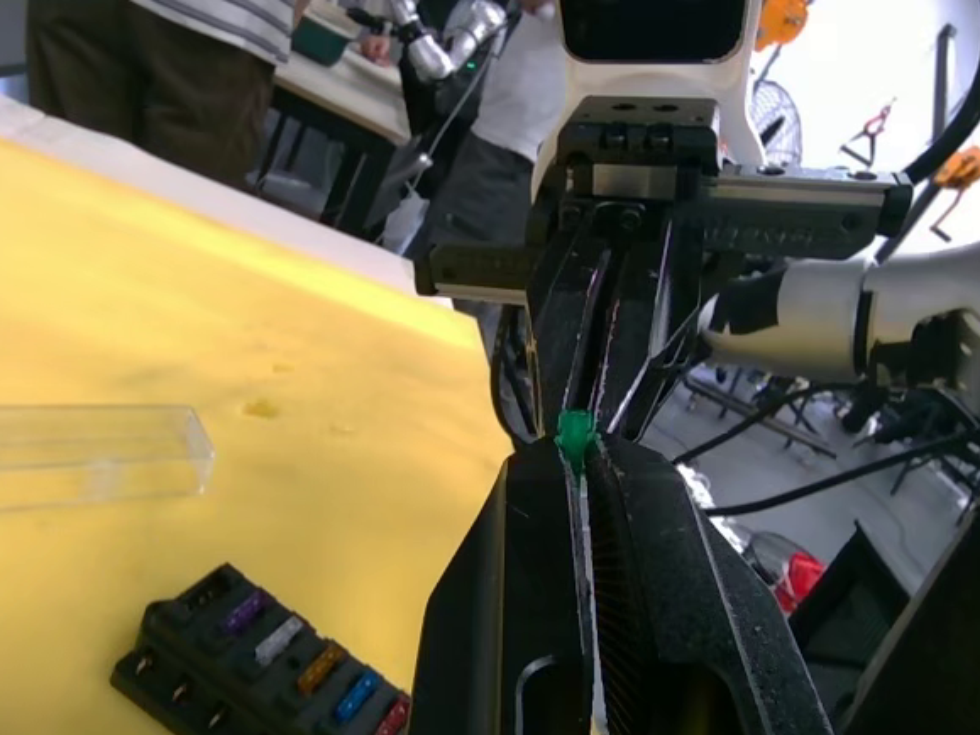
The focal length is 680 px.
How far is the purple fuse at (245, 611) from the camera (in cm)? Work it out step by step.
Real size ≈ 1.8 cm
Opposite edges: (225, 633), (264, 593)
Apparent size = √((264 − 225)² + (633 − 593)²) = 56 px
Distance from the camera = focal length × real size / apparent size = 680 × 1.8 / 56 = 21.9 cm
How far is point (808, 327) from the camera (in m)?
0.331
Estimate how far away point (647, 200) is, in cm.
16.3
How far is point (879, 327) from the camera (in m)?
0.317
